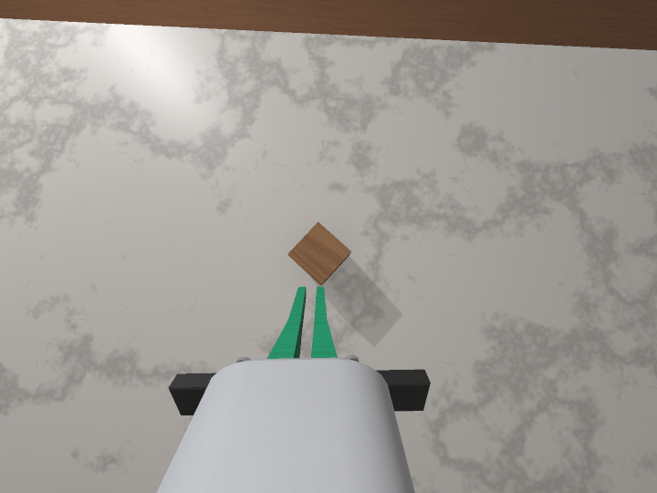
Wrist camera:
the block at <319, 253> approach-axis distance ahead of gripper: 9.9 centimetres.
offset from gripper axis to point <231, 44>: Left: 12.4 centimetres, up: 20.5 centimetres.
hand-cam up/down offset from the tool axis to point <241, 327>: Down: 12.2 centimetres.
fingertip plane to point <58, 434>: 4.2 centimetres.
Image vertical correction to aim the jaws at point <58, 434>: Down.
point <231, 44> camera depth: 33.0 centimetres.
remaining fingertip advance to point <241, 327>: 9.8 centimetres.
